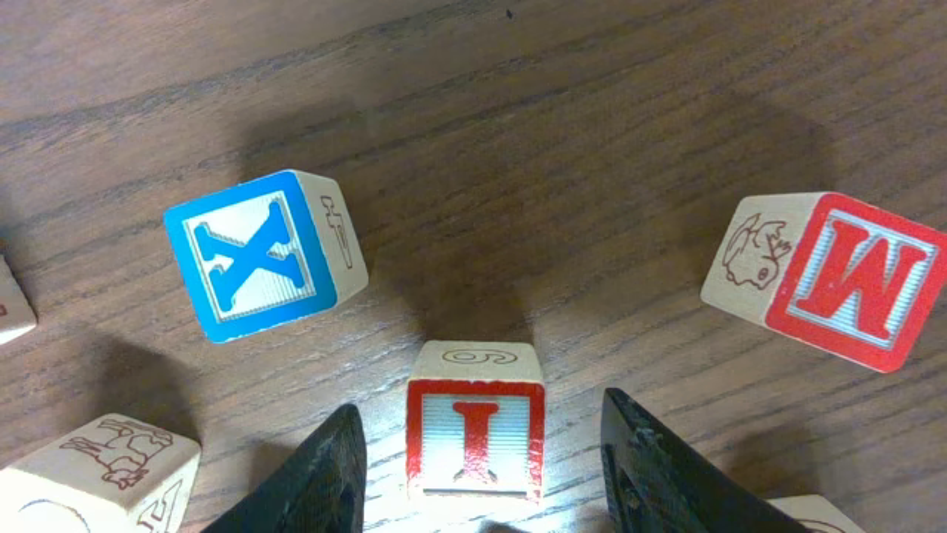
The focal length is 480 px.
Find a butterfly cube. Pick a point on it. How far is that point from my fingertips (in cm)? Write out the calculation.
Where the fingertips would meet: pixel (467, 440), depth ≈ 9.5 cm
Butterfly cube: pixel (475, 384), depth ≈ 10.0 cm
Forward = object depth − fingertip depth = 10.0 − 9.5 = 0.5 cm
Right of the fingertips ≈ 0.2 cm
Down from the fingertips ≈ -1.0 cm
Distance = √(forward² + right² + down²) = √(0.5² + 0.2² + (-1.0)²) = 1.1 cm
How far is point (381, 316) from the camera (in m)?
0.132
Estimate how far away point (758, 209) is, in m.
0.115
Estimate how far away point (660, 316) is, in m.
0.130
